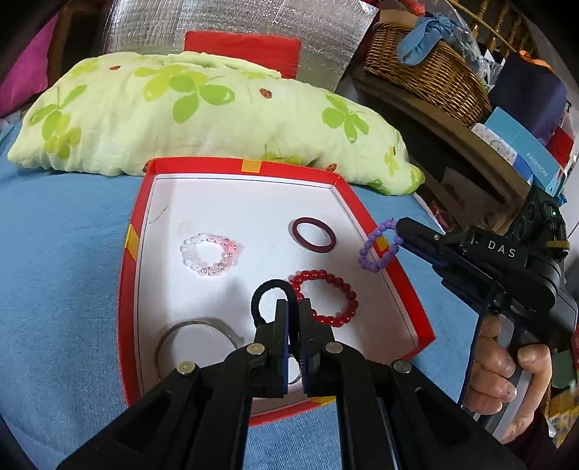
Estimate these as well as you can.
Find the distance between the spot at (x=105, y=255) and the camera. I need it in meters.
Approx. 0.153 m
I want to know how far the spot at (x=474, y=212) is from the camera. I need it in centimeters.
Approx. 58.0 cm
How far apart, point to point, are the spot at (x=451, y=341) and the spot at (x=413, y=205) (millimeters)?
Approx. 330 mm
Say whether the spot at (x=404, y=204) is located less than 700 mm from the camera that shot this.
Yes
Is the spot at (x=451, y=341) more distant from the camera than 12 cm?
Yes
